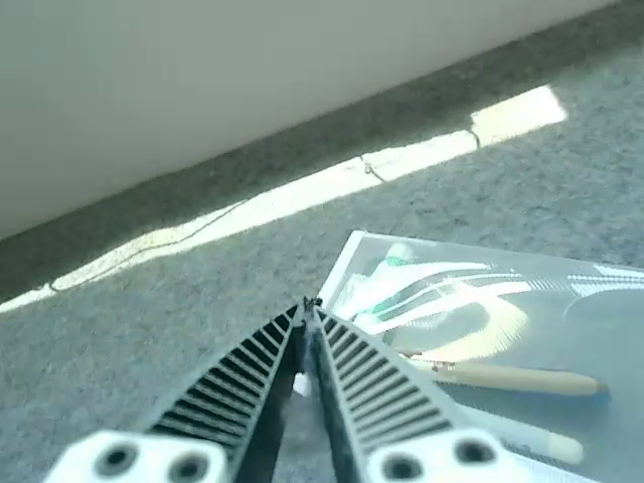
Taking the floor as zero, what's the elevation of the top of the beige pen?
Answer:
approx. 16 mm
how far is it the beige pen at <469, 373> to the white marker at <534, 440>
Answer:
approx. 42 mm
